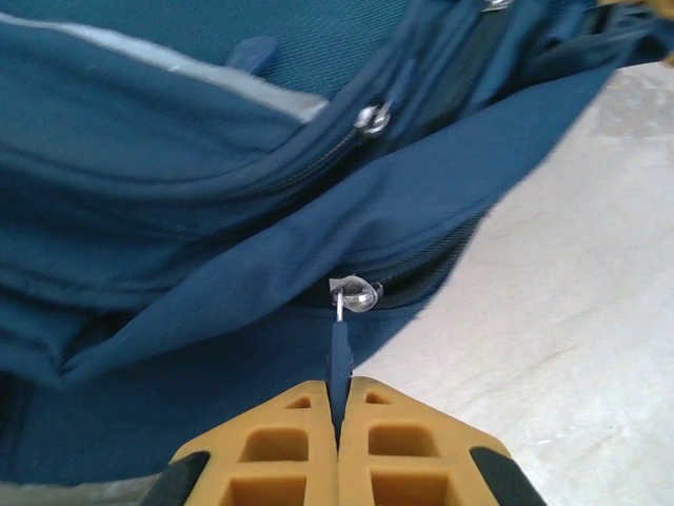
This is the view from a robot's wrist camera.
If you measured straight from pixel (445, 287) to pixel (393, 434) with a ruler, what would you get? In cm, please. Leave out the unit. 15.2
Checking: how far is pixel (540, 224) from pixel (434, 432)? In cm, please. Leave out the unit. 21.1
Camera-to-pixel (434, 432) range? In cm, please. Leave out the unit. 6.8
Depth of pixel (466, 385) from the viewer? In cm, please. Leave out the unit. 19.6
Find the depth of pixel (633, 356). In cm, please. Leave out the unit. 21.9
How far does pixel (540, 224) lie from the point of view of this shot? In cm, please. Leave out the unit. 24.4
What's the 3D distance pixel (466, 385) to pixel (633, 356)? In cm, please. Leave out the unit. 10.1
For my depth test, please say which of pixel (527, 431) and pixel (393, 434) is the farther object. pixel (527, 431)
